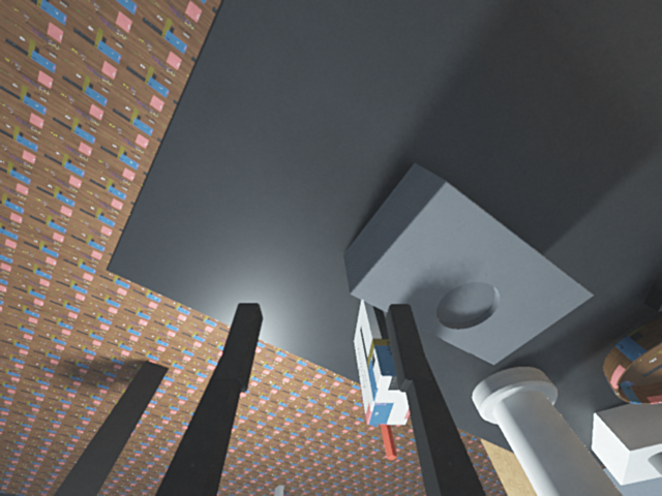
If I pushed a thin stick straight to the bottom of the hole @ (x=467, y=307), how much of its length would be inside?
6 millimeters
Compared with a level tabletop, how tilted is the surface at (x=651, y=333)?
70°
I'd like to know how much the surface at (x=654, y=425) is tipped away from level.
90°
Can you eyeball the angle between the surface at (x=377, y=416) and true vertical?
90°
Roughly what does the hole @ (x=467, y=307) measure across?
44 millimeters
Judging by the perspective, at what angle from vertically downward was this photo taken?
30°
